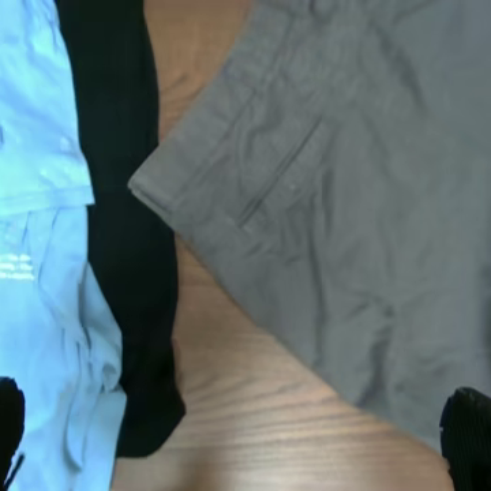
Operator: From the wrist camera view, how far is the grey shorts near (385, 175) from the fingertips? [centimeters]
Robot: Looks like 36.7 centimetres.
